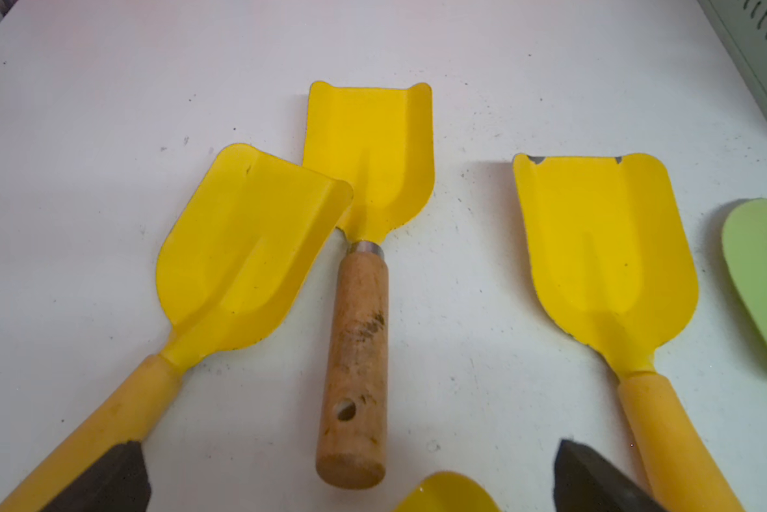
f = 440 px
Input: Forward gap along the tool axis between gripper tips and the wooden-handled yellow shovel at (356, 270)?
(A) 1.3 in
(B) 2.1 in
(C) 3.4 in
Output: C
